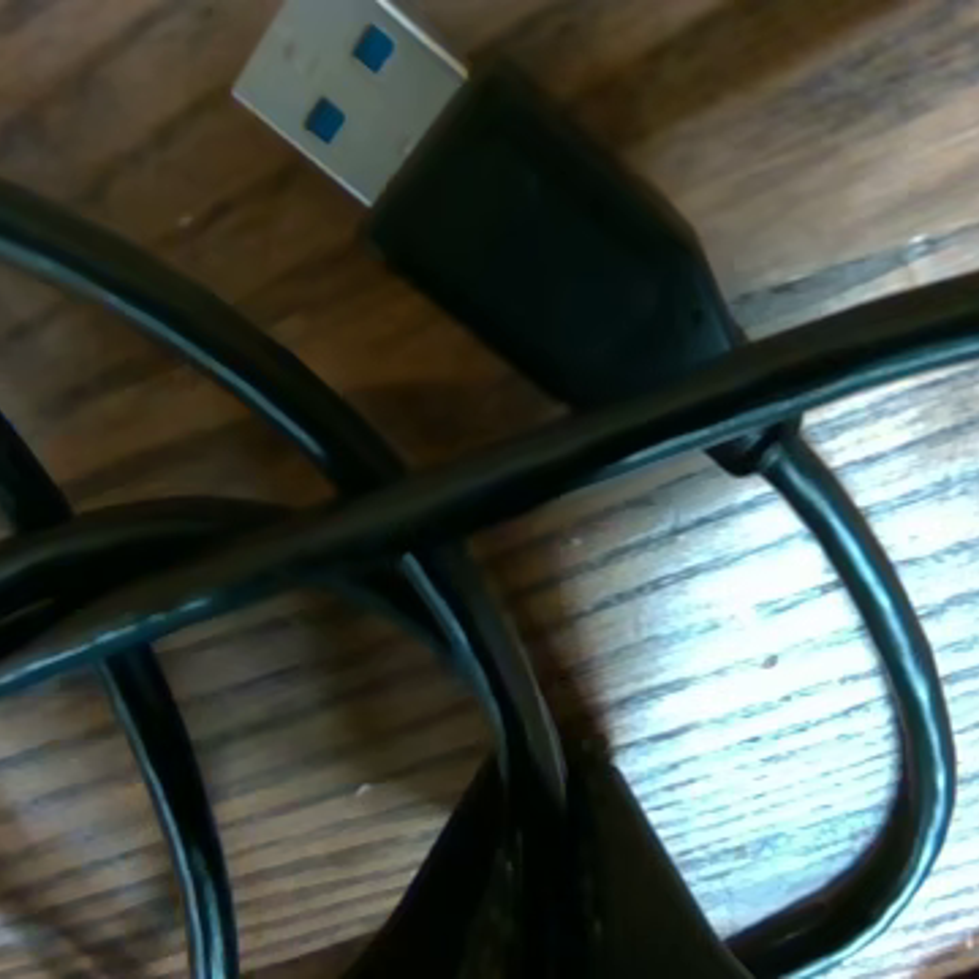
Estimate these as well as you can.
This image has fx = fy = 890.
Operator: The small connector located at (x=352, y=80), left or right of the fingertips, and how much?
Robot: Left 15 millimetres.
